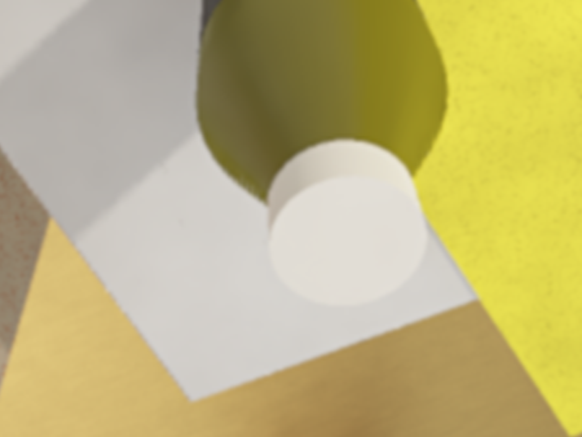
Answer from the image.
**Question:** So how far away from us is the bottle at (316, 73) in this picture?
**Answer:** About 18.1 cm

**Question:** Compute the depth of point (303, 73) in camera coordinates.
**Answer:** About 18.2 cm

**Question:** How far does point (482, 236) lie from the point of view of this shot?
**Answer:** About 39.9 cm

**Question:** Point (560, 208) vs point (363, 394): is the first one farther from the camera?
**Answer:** No

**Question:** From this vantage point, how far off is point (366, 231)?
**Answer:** About 16.2 cm

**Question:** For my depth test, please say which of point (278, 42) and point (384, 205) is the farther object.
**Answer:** Point (278, 42)

